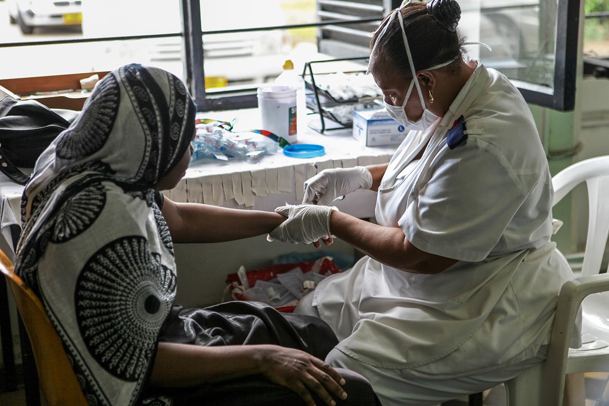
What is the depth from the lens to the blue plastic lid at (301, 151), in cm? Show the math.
Edge pixels: (283, 151), (325, 151)
True size across the line of sight ≈ 14.5 cm
Size in pixels = 325 − 283 = 42 px
Focal length ≈ 560 px
Distance = focal length × true size ÷ size in pixels = 560 × 14.5 ÷ 42 = 193.3 cm
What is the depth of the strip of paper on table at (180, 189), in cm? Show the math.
Edge pixels: (184, 178), (184, 202)
True size across the line of sight ≈ 7.5 cm
Size in pixels = 202 − 178 = 24 px
Distance = focal length × true size ÷ size in pixels = 560 × 7.5 ÷ 24 = 175.0 cm
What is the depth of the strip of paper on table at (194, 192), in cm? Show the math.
Edge pixels: (194, 177), (195, 203)
True size across the line of sight ≈ 7.9 cm
Size in pixels = √((195 − 194)² + (203 − 177)²) = 26 px
Distance = focal length × true size ÷ size in pixels = 560 × 7.9 ÷ 26 = 170.2 cm
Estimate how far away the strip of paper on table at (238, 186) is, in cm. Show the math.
Edge pixels: (236, 172), (239, 205)
True size across the line of sight ≈ 10.5 cm
Size in pixels = √((239 − 236)² + (205 − 172)²) = 33 px
Distance = focal length × true size ÷ size in pixels = 560 × 10.5 ÷ 33 = 178.2 cm
